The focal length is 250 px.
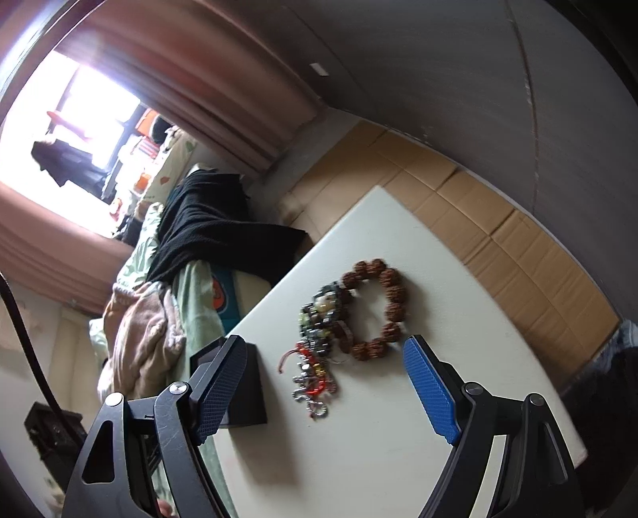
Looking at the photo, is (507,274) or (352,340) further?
(507,274)

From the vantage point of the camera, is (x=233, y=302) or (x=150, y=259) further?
(x=150, y=259)

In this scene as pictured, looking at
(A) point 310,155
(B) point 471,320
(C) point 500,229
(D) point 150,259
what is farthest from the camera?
(A) point 310,155

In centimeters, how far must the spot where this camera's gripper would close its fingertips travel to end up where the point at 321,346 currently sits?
11.0

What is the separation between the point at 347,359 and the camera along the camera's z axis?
0.764 ft

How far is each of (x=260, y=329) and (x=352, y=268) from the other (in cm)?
16.1

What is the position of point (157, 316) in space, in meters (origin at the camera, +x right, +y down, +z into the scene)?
(-0.429, 0.109, 0.528)

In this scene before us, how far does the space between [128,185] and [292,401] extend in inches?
76.61

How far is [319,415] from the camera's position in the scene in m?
0.227

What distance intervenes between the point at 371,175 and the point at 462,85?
1.902 ft

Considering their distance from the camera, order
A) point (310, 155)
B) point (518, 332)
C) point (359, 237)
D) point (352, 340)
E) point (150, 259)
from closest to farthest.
point (518, 332) < point (352, 340) < point (359, 237) < point (150, 259) < point (310, 155)

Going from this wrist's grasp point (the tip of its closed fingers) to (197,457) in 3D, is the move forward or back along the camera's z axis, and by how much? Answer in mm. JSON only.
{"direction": "back", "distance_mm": 79}

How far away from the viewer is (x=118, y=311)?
0.598m

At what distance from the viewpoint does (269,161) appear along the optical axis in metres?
1.415

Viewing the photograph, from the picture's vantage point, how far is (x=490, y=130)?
0.400 meters

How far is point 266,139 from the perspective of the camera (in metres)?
1.326

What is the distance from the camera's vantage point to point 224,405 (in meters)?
0.083

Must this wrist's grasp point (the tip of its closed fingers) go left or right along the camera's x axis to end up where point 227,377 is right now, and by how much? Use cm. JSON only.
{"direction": "left", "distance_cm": 4.0}

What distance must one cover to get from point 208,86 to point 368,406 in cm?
153.2

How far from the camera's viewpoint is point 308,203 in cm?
111.4

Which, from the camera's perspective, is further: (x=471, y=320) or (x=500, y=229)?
(x=500, y=229)

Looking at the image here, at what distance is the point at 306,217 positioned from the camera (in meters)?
1.083

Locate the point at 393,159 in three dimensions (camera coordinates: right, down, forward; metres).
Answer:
(0.280, -0.453, 0.871)

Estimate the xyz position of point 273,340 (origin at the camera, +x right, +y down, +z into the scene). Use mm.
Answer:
(-64, 86, 307)

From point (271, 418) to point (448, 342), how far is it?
8.82 inches

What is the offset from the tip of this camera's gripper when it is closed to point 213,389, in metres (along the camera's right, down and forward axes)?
(-0.042, 0.007, -0.051)

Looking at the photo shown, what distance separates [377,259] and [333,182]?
91.7 centimetres
